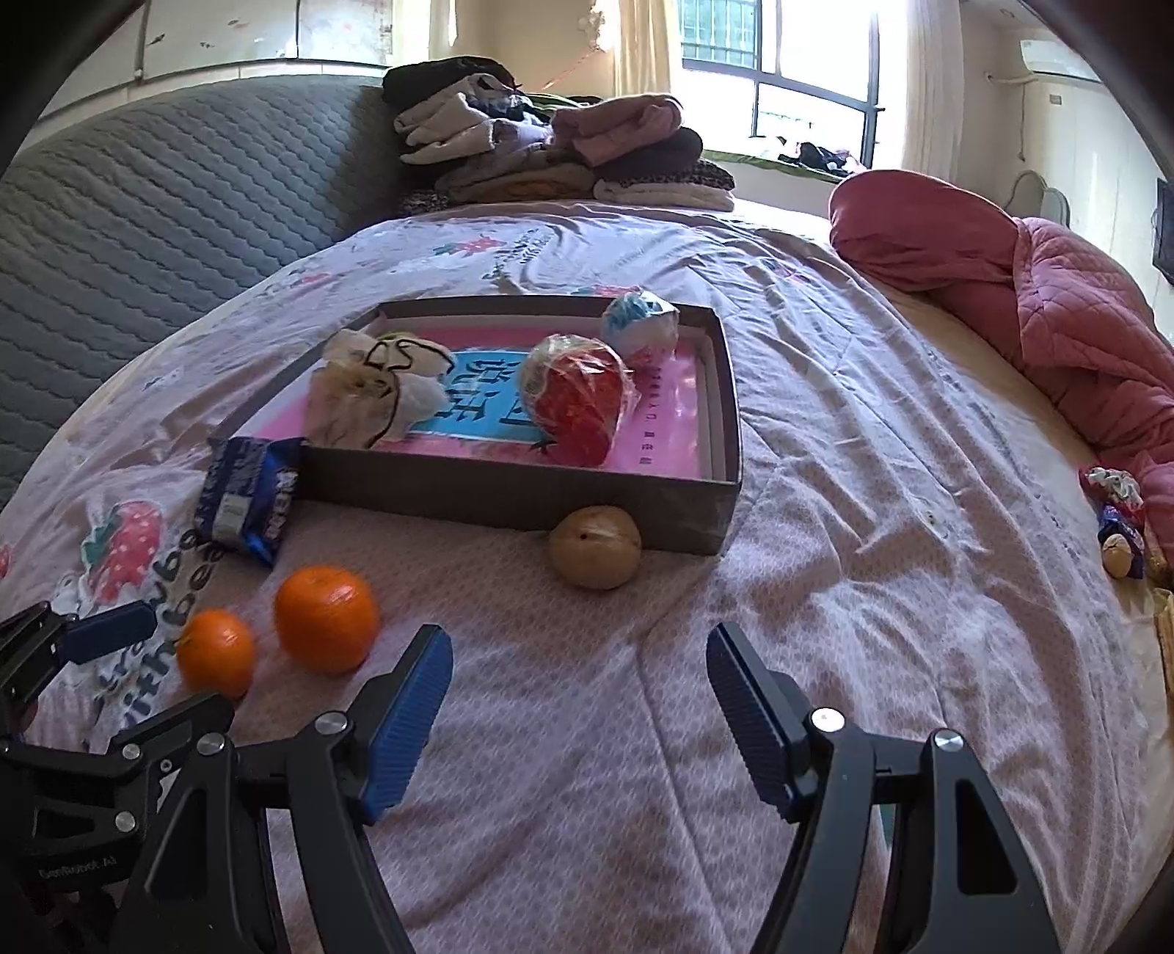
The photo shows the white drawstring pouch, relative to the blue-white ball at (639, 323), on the left.
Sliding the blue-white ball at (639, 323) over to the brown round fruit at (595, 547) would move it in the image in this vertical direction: down.
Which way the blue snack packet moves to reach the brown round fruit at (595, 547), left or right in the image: right.
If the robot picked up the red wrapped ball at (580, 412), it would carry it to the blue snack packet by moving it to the left in the frame.
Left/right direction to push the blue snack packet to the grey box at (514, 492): right.
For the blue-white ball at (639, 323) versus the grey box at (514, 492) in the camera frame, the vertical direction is up.
